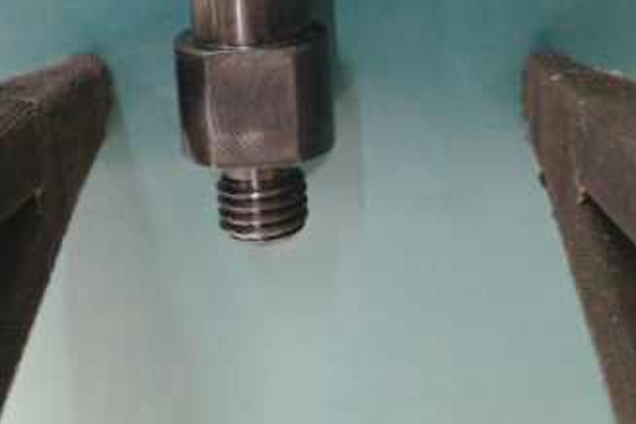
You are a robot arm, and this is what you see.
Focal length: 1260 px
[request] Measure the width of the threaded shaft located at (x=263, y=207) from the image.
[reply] 11 mm.
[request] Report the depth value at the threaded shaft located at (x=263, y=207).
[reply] 162 mm.
